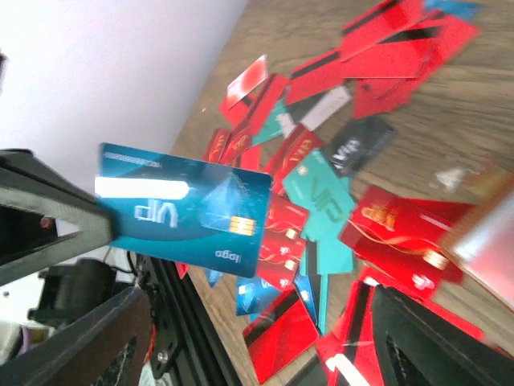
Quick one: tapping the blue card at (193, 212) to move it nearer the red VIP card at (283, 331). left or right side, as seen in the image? left
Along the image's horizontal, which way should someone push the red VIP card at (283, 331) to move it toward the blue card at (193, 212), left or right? left
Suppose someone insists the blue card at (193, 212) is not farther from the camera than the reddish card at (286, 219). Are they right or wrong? right
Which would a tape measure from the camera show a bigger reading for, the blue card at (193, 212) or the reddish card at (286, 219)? the reddish card
